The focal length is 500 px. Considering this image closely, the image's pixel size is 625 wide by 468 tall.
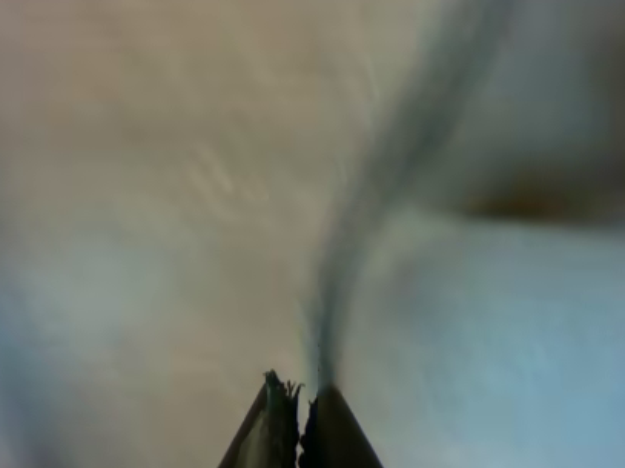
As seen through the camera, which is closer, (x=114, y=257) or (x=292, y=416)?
(x=292, y=416)

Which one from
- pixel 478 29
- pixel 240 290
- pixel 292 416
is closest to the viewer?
pixel 292 416

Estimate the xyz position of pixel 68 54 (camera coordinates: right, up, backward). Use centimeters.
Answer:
(-8.3, 6.1, -16.8)

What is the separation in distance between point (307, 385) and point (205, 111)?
0.09 m

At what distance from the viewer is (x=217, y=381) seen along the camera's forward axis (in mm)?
190

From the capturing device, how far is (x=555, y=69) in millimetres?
98

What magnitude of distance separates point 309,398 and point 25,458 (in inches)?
10.34

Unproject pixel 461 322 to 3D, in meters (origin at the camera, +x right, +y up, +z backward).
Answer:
(0.038, -0.023, -0.129)

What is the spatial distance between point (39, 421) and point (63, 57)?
224 mm

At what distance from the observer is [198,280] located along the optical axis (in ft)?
0.57

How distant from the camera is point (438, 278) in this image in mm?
128

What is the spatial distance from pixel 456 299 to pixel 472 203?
2.6cm

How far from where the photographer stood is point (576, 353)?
11.6cm

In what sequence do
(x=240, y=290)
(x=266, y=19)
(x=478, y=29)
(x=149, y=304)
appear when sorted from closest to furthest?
(x=478, y=29)
(x=266, y=19)
(x=240, y=290)
(x=149, y=304)

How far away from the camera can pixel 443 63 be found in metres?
0.11

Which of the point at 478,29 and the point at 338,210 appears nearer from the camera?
the point at 478,29

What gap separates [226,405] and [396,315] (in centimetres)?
8.9

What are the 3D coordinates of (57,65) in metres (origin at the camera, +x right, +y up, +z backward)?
(-0.090, 0.059, -0.173)

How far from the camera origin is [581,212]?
0.10 m

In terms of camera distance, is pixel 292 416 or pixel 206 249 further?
pixel 206 249

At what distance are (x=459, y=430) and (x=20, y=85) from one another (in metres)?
0.20

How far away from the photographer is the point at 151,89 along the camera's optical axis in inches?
6.10

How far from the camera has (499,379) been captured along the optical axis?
12.9 cm
